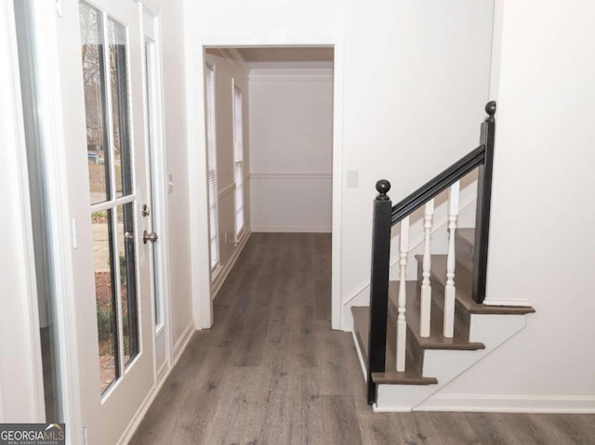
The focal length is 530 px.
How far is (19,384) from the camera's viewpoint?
5.02ft

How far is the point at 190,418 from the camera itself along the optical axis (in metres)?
2.64

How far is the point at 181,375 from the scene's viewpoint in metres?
3.12

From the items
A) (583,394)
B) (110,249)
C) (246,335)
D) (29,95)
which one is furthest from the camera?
(246,335)

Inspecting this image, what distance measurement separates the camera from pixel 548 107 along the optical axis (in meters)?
2.48

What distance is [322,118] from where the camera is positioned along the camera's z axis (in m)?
7.69

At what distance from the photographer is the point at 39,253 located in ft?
5.63

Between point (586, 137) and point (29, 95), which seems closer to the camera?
point (29, 95)

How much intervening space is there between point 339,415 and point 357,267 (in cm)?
134

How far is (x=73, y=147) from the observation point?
6.11 ft

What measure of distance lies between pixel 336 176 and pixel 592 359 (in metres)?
1.91

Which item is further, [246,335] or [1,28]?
[246,335]

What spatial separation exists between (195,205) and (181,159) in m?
0.38

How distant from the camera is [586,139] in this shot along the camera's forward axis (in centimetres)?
248

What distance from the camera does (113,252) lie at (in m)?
2.30

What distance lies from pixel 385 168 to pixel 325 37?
0.98 metres

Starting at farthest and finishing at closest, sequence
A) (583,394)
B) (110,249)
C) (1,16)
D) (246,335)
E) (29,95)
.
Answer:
1. (246,335)
2. (583,394)
3. (110,249)
4. (29,95)
5. (1,16)

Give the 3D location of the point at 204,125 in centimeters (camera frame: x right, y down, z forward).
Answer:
(-64, -67, 365)

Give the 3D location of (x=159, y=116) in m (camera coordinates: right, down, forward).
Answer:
(-0.76, -0.59, 2.92)

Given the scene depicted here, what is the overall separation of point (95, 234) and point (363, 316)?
2.08 meters

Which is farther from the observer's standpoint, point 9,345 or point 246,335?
point 246,335

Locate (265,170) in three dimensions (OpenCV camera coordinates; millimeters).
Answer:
(-479, -777, 7867)

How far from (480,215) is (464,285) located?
550mm
